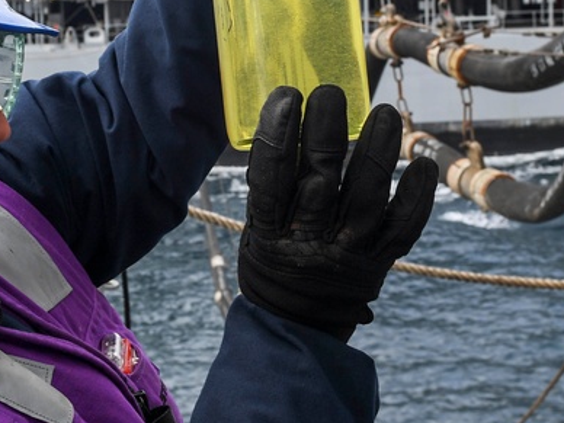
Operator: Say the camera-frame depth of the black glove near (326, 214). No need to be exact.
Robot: 1.10 meters from the camera.
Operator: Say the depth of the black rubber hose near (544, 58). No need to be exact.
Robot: 3.70 meters from the camera.
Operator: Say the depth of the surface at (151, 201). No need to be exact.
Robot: 1.46 meters from the camera.
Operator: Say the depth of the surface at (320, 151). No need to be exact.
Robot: 1.10 meters from the camera.
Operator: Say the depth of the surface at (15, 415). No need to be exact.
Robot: 1.10 meters from the camera.
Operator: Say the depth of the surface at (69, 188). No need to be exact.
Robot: 1.45 meters from the camera.
